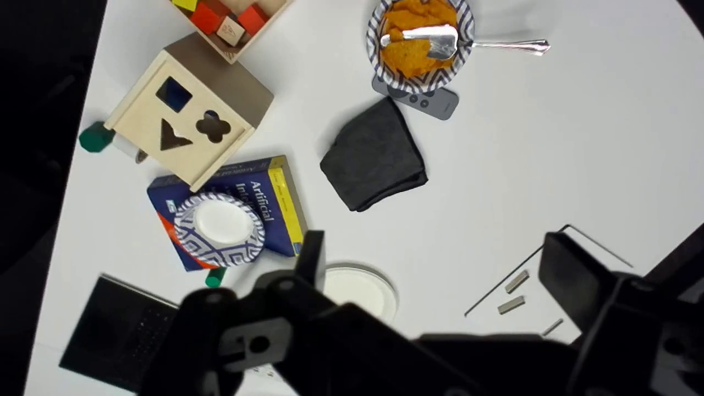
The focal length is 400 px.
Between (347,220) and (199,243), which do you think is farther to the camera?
(347,220)

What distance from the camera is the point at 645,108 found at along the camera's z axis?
0.65 metres

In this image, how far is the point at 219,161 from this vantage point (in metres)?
0.55

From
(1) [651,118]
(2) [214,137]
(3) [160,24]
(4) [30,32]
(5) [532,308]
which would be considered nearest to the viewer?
(2) [214,137]

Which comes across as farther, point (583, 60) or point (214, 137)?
point (583, 60)

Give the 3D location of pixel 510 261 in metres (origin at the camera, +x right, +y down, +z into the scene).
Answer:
(0.313, 0.125, 0.815)

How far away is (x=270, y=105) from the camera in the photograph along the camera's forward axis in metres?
0.65

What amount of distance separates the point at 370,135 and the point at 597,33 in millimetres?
362

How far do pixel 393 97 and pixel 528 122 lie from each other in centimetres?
22.7

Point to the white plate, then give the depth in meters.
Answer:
(363, 295), 0.859 meters

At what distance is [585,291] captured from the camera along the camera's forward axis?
12.9 cm

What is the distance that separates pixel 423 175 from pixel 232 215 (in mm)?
335

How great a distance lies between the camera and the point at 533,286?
2.786 ft

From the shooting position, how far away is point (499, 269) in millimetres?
826

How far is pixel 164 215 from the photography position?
69.7cm

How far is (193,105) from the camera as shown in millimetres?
519

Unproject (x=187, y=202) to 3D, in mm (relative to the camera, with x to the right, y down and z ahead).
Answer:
(-277, 4, 666)

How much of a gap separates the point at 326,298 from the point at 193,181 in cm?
52.1
